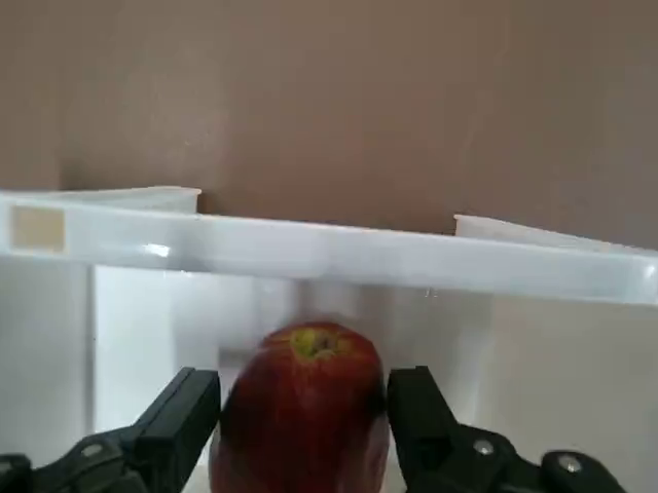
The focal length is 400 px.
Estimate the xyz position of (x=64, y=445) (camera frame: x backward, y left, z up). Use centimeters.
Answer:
(-17.7, 12.0, -8.7)

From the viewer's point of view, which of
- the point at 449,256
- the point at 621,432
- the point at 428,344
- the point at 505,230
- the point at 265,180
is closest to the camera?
the point at 449,256

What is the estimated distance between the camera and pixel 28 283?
147 millimetres

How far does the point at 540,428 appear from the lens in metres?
0.17

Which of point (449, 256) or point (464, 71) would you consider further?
point (464, 71)

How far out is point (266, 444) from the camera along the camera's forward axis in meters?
0.12

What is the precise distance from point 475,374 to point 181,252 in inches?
7.14

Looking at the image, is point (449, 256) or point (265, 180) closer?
point (449, 256)

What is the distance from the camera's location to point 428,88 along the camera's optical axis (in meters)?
0.18

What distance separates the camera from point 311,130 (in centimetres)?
18.0

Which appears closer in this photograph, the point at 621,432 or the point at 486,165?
the point at 621,432

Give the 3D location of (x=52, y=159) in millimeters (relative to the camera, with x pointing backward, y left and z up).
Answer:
(-170, 121, 39)

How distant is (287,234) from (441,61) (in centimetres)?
14.6

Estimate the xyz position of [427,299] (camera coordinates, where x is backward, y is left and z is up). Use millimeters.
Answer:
(-199, -47, -24)

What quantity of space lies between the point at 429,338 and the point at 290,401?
10.2cm

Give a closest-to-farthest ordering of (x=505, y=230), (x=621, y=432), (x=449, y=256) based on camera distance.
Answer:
(x=449, y=256) → (x=621, y=432) → (x=505, y=230)

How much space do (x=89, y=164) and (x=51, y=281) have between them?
0.05 m

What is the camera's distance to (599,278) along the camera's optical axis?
3.34 inches

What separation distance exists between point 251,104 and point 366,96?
52mm

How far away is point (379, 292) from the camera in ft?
0.64

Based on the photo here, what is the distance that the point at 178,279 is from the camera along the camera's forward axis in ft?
0.60

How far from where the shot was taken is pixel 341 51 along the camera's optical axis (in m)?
0.18

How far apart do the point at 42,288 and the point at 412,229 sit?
0.522ft
